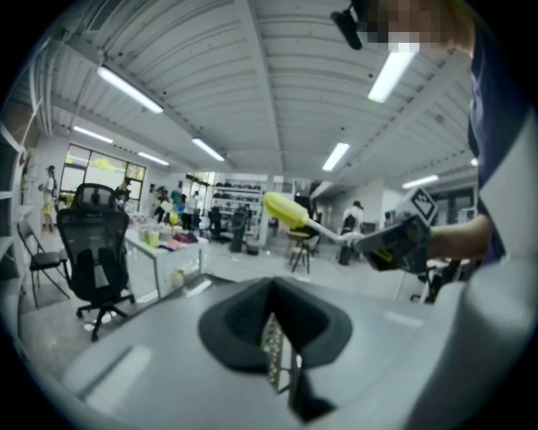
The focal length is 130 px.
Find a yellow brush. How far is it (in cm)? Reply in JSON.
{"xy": [287, 211], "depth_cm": 21.9}
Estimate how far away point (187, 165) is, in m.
4.212
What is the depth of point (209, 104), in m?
1.641
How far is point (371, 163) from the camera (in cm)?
263.8
